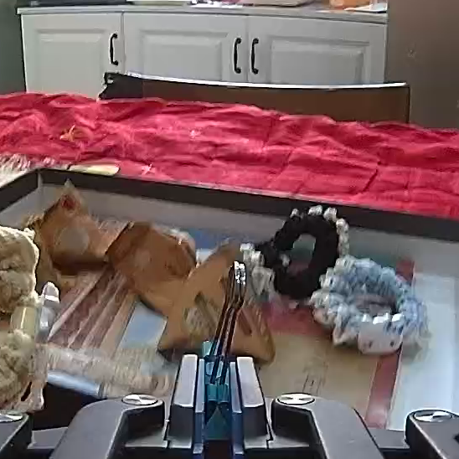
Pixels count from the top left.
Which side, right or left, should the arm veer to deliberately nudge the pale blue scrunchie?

right

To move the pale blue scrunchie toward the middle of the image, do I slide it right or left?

left

